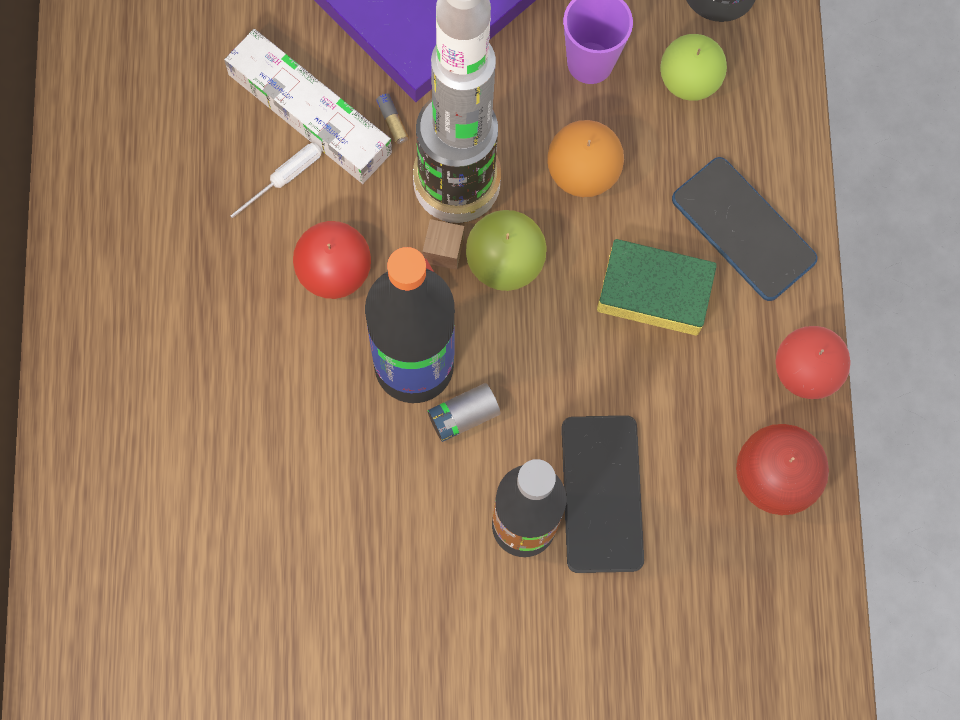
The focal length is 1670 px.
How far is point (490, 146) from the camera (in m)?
1.50
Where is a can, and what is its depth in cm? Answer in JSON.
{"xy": [462, 105], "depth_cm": 139.8}
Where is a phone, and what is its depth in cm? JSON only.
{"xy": [602, 494], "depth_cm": 155.4}
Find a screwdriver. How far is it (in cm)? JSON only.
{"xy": [289, 170], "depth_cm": 162.4}
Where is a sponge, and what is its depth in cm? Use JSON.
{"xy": [657, 287], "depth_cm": 158.0}
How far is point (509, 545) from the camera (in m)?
1.50
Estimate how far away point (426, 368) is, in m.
1.47
